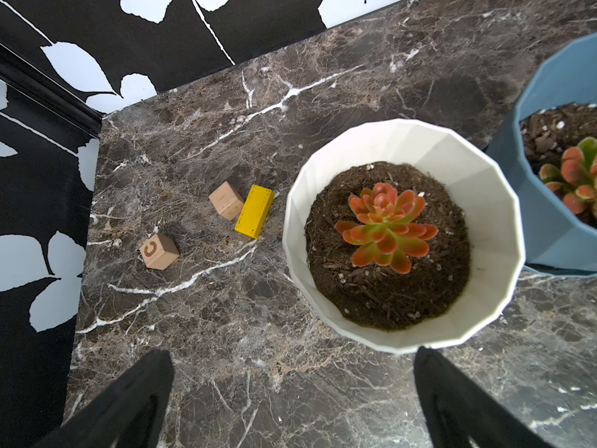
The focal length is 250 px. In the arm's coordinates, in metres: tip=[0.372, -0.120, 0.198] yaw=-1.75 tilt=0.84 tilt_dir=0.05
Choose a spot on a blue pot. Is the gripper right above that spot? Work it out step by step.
Blue pot: at (575, 248)
Where the gripper would land: (335, 330)
Error right in the image ≈ 0.153 m
Error up in the image ≈ 0.048 m
Image right, in the arm's axes = (cos(yaw), sin(yaw)) = (cos(-1.75), sin(-1.75)) = (-0.178, -0.984)
Image up, in the arm's axes = (-sin(yaw), cos(yaw)) = (0.984, -0.178)
Move = error right × image right + error up × image up = 0.153 × (-0.178, -0.984) + 0.048 × (0.984, -0.178) = (0.020, -0.159) m
Target = tip + move = (0.372, -0.120) + (0.020, -0.159) = (0.392, -0.279) m
Distance to move = √(0.020² + (-0.159)²) = 0.160 m
Lined up (within 0.02 m)? 0.160 ≥ 0.02, so no
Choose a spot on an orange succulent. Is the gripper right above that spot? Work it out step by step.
Orange succulent: at (388, 237)
Where the gripper would land: (335, 330)
Error right in the image ≈ 0.050 m
Error up in the image ≈ 0.061 m
Image right, in the arm's axes = (cos(yaw), sin(yaw)) = (cos(-1.75), sin(-1.75)) = (-0.178, -0.984)
Image up, in the arm's axes = (-sin(yaw), cos(yaw)) = (0.984, -0.178)
Move = error right × image right + error up × image up = 0.050 × (-0.178, -0.984) + 0.061 × (0.984, -0.178) = (0.051, -0.060) m
Target = tip + move = (0.372, -0.120) + (0.051, -0.060) = (0.423, -0.180) m
Distance to move = √(0.051² + (-0.060)²) = 0.079 m
Lined up (within 0.02 m)? 0.079 ≥ 0.02, so no
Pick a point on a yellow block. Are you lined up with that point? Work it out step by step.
Yellow block: at (259, 199)
Where the gripper would land: (335, 330)
Error right in the image ≈ -0.082 m
Error up in the image ≈ 0.140 m
Image right, in the arm's axes = (cos(yaw), sin(yaw)) = (cos(-1.75), sin(-1.75)) = (-0.178, -0.984)
Image up, in the arm's axes = (-sin(yaw), cos(yaw)) = (0.984, -0.178)
Move = error right × image right + error up × image up = -0.082 × (-0.178, -0.984) + 0.140 × (0.984, -0.178) = (0.152, 0.056) m
Target = tip + move = (0.372, -0.120) + (0.152, 0.056) = (0.524, -0.064) m
Distance to move = √(0.152² + 0.056²) = 0.162 m
Lined up (within 0.02 m)? 0.162 ≥ 0.02, so no
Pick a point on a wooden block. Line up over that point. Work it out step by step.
Wooden block: at (159, 252)
Where the gripper would land: (335, 330)
Error right in the image ≈ -0.205 m
Error up in the image ≈ 0.083 m
Image right, in the arm's axes = (cos(yaw), sin(yaw)) = (cos(-1.75), sin(-1.75)) = (-0.178, -0.984)
Image up, in the arm's axes = (-sin(yaw), cos(yaw)) = (0.984, -0.178)
Move = error right × image right + error up × image up = -0.205 × (-0.178, -0.984) + 0.083 × (0.984, -0.178) = (0.118, 0.187) m
Target = tip + move = (0.372, -0.120) + (0.118, 0.187) = (0.490, 0.067) m
Distance to move = √(0.118² + 0.187²) = 0.221 m
Lined up already (within 0.02 m)? 0.221 ≥ 0.02, so no
